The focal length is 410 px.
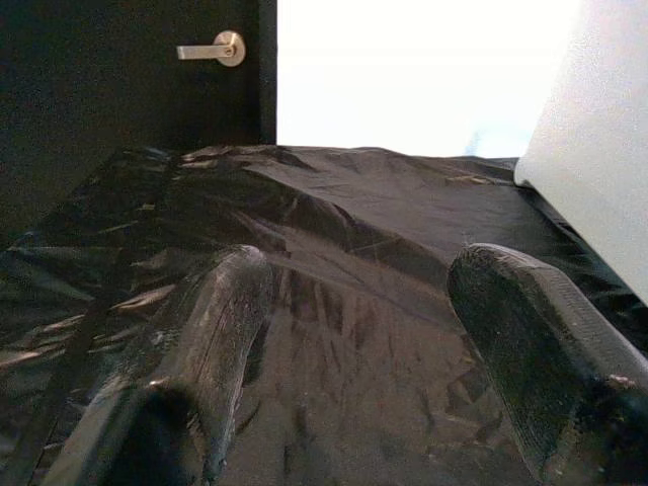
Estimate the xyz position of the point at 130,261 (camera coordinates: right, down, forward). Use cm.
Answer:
(-18.1, 1.6, 37.1)

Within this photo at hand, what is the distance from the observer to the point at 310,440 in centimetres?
23.4

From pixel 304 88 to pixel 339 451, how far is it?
628 millimetres

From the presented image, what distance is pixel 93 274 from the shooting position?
35.0 cm

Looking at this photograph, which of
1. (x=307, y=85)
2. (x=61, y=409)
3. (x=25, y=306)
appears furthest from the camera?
(x=307, y=85)

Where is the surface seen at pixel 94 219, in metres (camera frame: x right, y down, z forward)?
(-0.248, -0.026, 0.430)

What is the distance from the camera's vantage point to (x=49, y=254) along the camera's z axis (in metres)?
0.368

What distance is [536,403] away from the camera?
70mm

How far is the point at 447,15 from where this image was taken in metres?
0.699

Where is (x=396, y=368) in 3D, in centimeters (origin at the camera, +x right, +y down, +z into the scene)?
(4.6, 8.7, 28.9)

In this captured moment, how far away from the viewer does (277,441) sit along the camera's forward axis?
9.10 inches

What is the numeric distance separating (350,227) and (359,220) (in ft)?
0.067

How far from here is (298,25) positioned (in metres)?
0.685

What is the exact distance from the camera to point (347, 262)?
15.57 inches

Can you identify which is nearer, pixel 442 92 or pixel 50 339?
pixel 50 339

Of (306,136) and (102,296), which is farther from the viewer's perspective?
(306,136)

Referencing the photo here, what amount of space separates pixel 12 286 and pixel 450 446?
34.7cm

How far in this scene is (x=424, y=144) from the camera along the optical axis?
0.786 m

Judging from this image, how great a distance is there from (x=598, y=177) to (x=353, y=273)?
0.297 meters

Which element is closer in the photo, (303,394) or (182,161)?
(303,394)

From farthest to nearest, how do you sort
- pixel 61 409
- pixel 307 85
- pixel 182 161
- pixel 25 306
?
pixel 307 85 > pixel 182 161 > pixel 25 306 > pixel 61 409

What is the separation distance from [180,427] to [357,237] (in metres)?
0.382

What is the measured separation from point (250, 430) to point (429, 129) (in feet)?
2.206
